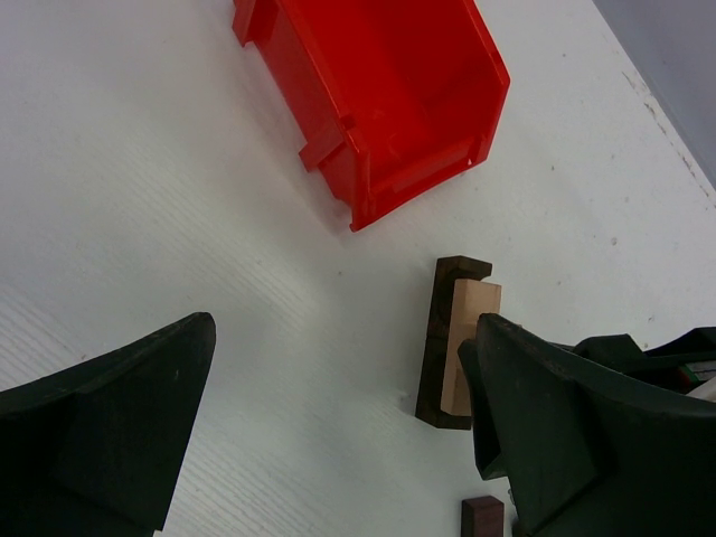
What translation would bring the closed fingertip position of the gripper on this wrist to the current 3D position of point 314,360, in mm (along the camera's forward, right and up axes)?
(141, -25, -34)

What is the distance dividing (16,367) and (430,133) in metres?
0.298

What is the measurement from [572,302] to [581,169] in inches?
4.89

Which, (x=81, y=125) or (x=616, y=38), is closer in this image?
(x=81, y=125)

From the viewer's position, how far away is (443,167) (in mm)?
301

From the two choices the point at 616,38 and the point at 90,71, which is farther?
the point at 616,38

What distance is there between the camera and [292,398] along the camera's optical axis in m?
0.282

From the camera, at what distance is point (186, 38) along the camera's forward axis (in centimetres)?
26.8

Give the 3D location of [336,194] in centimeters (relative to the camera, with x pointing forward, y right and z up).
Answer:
(29.5, -2.0, 5.3)

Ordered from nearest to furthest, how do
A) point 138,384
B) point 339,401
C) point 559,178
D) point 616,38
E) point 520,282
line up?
1. point 138,384
2. point 339,401
3. point 520,282
4. point 559,178
5. point 616,38

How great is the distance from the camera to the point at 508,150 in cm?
36.8

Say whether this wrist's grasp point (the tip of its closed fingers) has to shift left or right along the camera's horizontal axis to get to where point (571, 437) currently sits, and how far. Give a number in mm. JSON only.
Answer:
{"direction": "right", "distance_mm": 48}

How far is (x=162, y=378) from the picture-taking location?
114mm

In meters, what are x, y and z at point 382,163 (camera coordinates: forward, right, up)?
(0.316, 0.012, 0.078)

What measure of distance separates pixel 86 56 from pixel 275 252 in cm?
15.4

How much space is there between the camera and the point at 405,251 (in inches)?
12.69

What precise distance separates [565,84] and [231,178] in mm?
320

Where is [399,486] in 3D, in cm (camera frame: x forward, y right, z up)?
(31.1, 2.5, -15.3)

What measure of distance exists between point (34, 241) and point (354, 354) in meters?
0.198

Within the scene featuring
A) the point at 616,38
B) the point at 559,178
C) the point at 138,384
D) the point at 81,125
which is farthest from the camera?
the point at 616,38

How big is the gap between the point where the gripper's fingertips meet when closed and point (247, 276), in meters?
0.144

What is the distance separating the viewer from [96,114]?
0.246 meters

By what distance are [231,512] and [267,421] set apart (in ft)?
0.188

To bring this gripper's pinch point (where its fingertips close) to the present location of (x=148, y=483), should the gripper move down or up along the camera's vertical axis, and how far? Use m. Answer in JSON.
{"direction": "down", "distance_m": 0.028}

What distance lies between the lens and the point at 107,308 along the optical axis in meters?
0.243

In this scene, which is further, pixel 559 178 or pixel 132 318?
pixel 559 178

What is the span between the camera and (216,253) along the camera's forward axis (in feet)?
0.879
